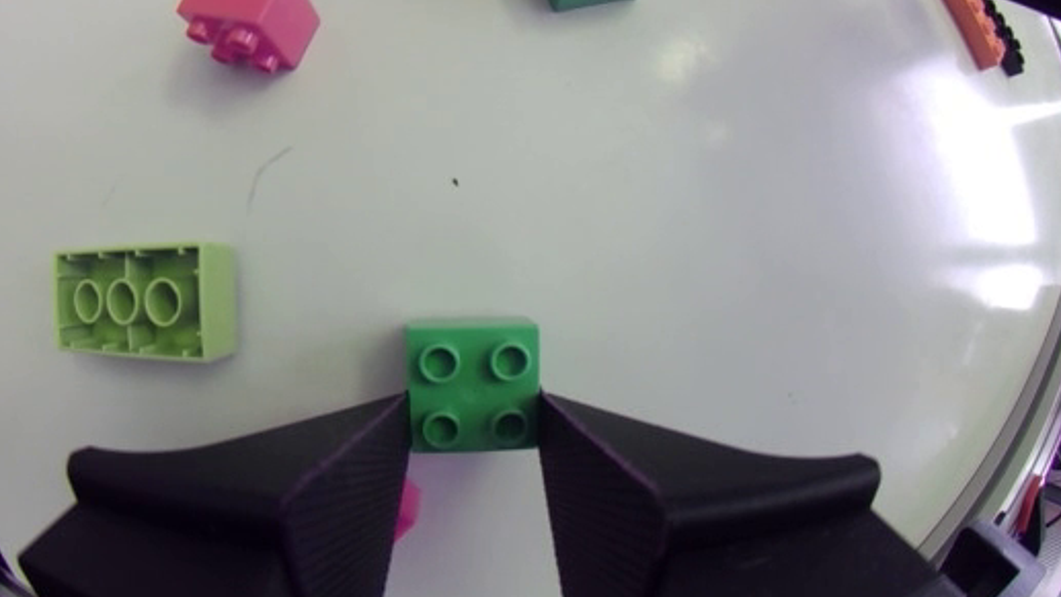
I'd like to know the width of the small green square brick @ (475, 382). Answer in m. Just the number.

0.031

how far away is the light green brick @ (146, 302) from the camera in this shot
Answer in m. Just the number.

0.105

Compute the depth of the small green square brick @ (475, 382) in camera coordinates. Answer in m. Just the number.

0.107

